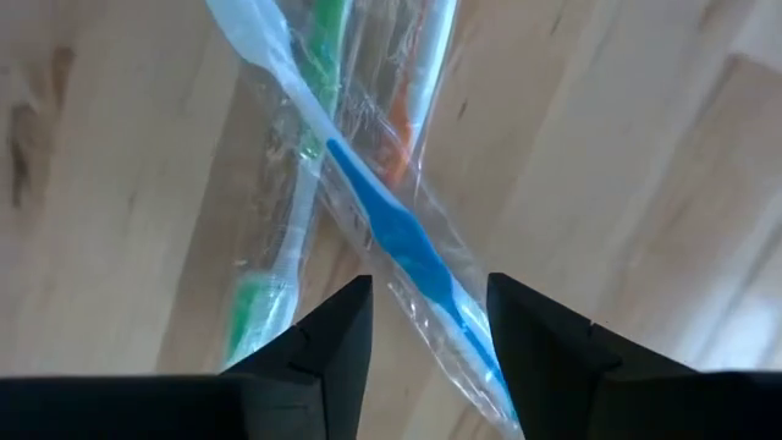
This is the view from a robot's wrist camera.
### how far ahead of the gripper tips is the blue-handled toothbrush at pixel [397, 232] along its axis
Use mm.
12 millimeters

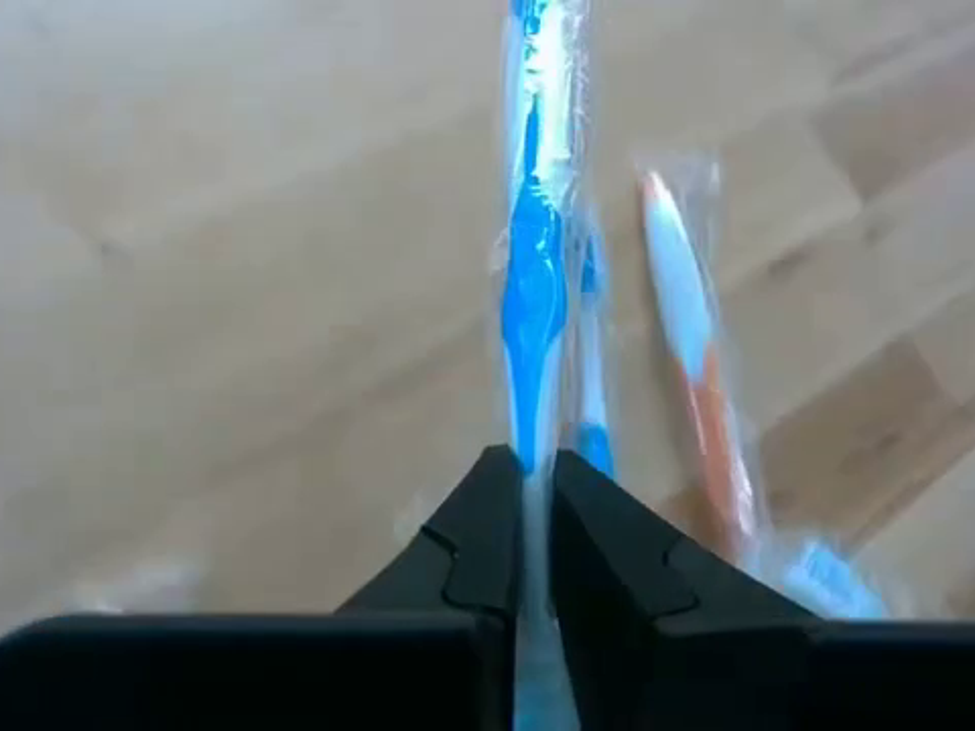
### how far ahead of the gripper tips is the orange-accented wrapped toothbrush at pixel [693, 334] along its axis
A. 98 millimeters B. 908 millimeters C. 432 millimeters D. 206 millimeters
A. 98 millimeters

